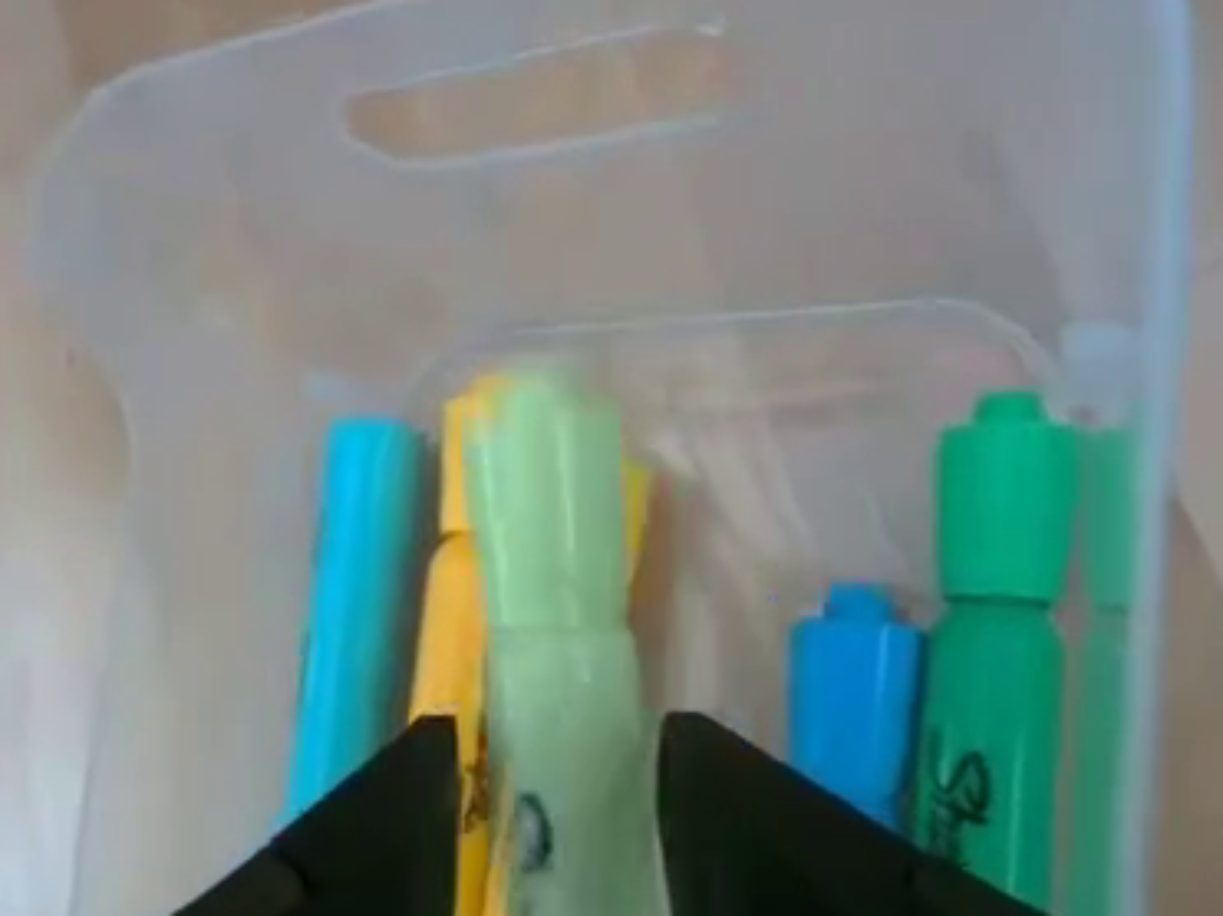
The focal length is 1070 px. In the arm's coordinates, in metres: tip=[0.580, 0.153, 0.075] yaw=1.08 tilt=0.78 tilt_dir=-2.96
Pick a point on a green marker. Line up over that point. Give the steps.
Green marker: pixel (1007, 453)
Going straight down, the gripper lands at: (781, 781)
Error right in the image: about 0.040 m
Error up in the image: about 0.040 m
Image right, in the arm's axes = (cos(yaw), sin(yaw)) = (cos(1.08), sin(1.08)) = (0.471, 0.882)
Image up, in the arm's axes = (-sin(yaw), cos(yaw)) = (-0.882, 0.471)
Move = error right * image right + error up * image up = 0.040 * (0.471, 0.882) + 0.040 * (-0.882, 0.471) = (-0.016, 0.054) m
Goal = tip + move = (0.580, 0.153) + (-0.016, 0.054) = (0.564, 0.207) m
Distance to move = sqrt((-0.016)^2 + 0.054^2) = 0.056 m
Lined up before the move (within 0.02 m)? 0.056 >= 0.02, so no
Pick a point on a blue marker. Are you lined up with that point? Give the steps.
Blue marker: pixel (852, 644)
Going straight down, the gripper lands at: (781, 781)
Error right in the image: about 0.018 m
Error up in the image: about 0.017 m
Image right, in the arm's axes = (cos(yaw), sin(yaw)) = (cos(1.08), sin(1.08)) = (0.471, 0.882)
Image up, in the arm's axes = (-sin(yaw), cos(yaw)) = (-0.882, 0.471)
Move = error right * image right + error up * image up = 0.018 * (0.471, 0.882) + 0.017 * (-0.882, 0.471) = (-0.007, 0.024) m
Goal = tip + move = (0.580, 0.153) + (-0.007, 0.024) = (0.573, 0.177) m
Distance to move = sqrt((-0.007)^2 + 0.024^2) = 0.025 m
Lined up (within 0.02 m)? 0.025 >= 0.02, so no
